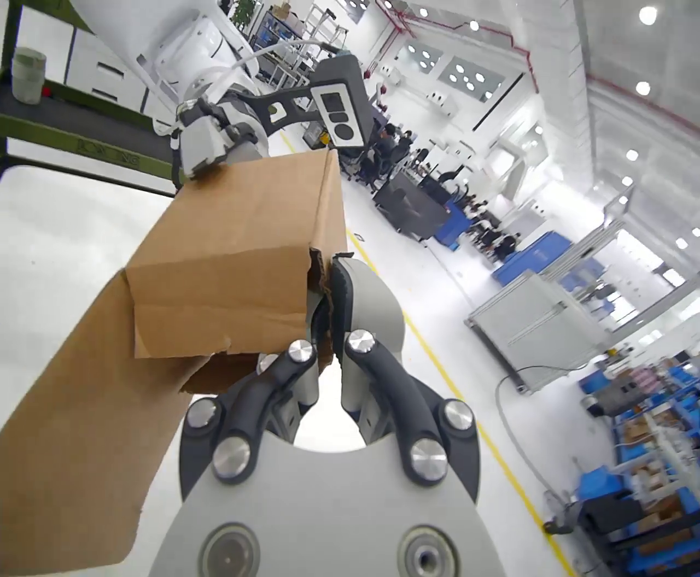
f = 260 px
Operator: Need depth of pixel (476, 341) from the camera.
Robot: Somewhere near 276.5 centimetres.
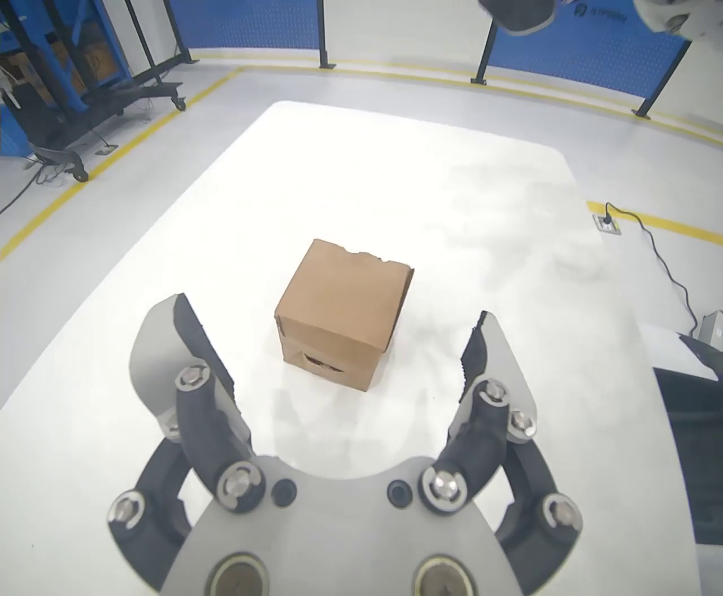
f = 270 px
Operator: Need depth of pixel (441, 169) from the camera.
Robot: Somewhere near 43.9 centimetres.
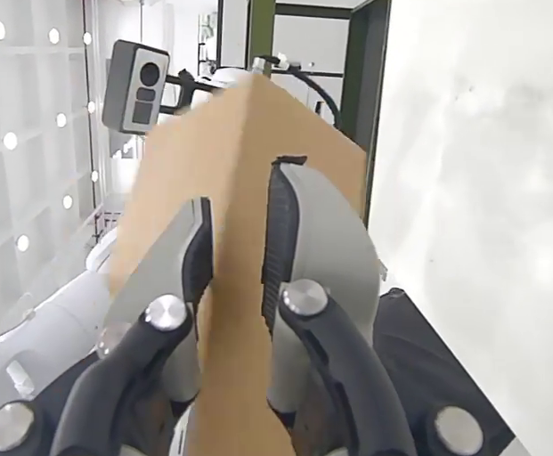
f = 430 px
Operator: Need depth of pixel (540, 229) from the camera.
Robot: Somewhere near 31.6 centimetres.
